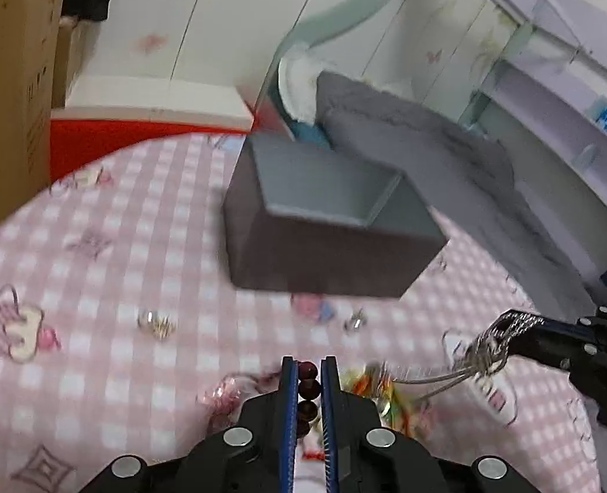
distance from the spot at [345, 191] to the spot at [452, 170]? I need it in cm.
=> 104.4 centimeters.
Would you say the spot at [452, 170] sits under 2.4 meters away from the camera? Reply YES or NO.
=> YES.
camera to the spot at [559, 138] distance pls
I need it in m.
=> 1.335 meters.
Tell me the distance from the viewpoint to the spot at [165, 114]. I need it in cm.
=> 102.2 centimeters.
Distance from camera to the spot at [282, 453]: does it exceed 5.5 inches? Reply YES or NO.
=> NO.
